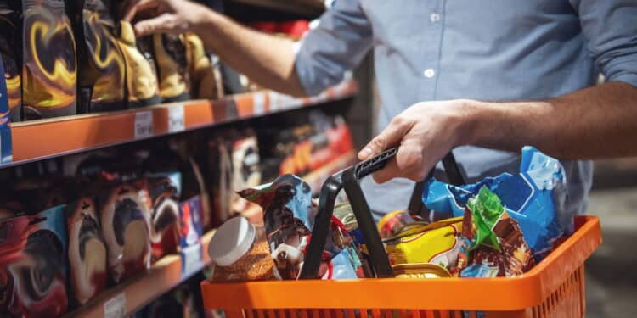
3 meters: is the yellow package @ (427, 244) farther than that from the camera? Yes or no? no
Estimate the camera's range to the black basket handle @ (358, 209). 1.13 meters
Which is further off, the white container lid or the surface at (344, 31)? the surface at (344, 31)
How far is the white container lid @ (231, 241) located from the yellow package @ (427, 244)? 0.24 meters
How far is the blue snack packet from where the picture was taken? 1.23 meters
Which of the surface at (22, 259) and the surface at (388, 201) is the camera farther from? the surface at (388, 201)
